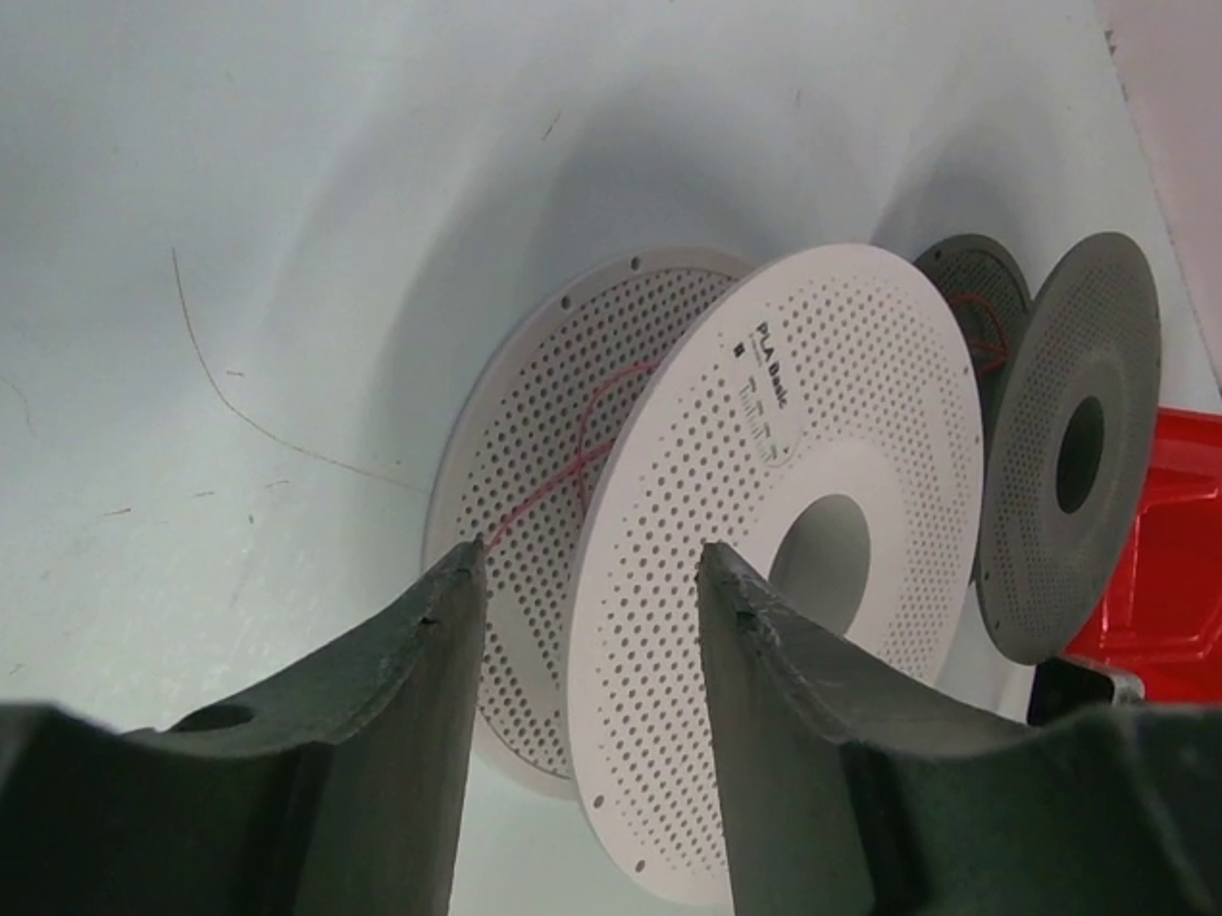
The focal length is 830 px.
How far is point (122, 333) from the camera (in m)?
0.173
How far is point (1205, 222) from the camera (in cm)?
61.4
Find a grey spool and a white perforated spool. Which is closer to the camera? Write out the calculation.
Grey spool: pixel (1103, 318), depth ~ 35.9 cm
White perforated spool: pixel (865, 339), depth ~ 23.9 cm
Comparison: 23.9 < 35.9
Answer: white perforated spool
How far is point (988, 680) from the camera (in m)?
0.523
